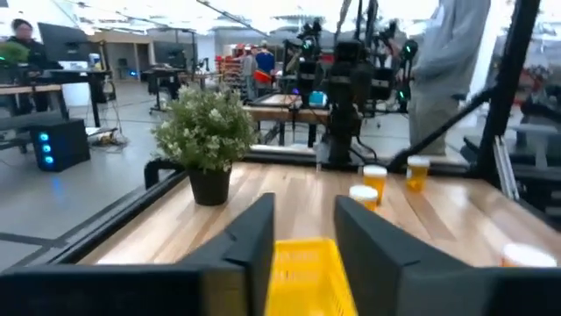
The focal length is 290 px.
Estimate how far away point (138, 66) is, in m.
4.670
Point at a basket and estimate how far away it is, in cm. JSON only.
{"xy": [308, 285], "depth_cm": 34.7}
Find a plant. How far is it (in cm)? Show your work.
Location: (205, 137)
Opposite edges: (161, 126), (255, 134)
Size in the image = sqrt((255 - 161)**2 + (134 - 126)**2) = 94 px
True size ~ 16.7 cm
Distance from the camera = focal length * true size / size in the image = 290 * 16.7 / 94 = 51.5 cm
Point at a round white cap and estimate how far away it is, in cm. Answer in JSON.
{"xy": [372, 170], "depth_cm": 55.9}
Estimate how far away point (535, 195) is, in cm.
68.7
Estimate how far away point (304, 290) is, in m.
0.342
